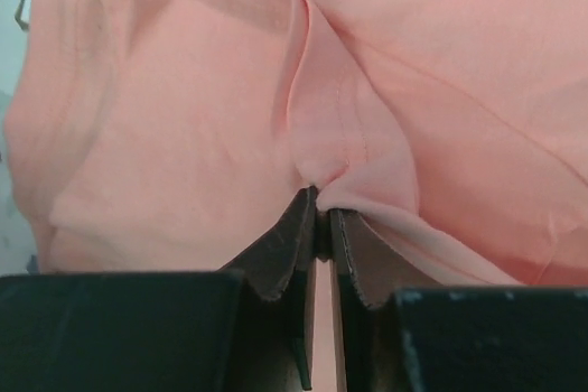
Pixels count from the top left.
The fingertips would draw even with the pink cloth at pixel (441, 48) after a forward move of 49 millimeters.
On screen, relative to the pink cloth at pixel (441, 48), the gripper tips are lower.
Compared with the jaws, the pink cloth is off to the right.
